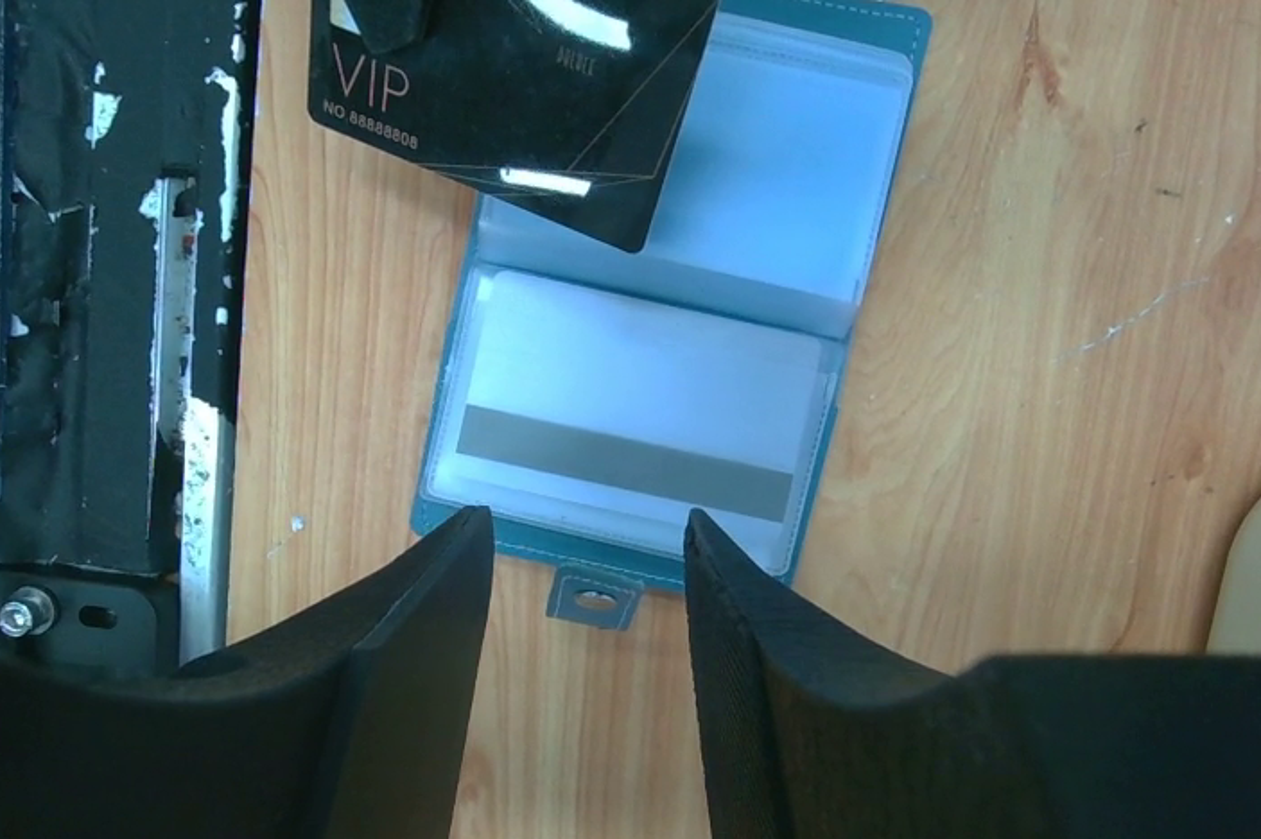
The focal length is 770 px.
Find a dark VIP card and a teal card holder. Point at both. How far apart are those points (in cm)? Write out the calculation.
Dark VIP card: at (526, 103), depth ≈ 15.5 cm
Teal card holder: at (643, 368), depth ≈ 19.5 cm
Difference across the image ≈ 5.6 cm
Depth difference = 19.5 - 15.5 = 4.0 cm
Total distance = √(difference across the image² + depth difference²) = √(5.6² + 4.0²) = 6.9 cm
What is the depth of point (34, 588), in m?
0.22
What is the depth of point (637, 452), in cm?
19.7
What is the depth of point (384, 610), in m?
0.09
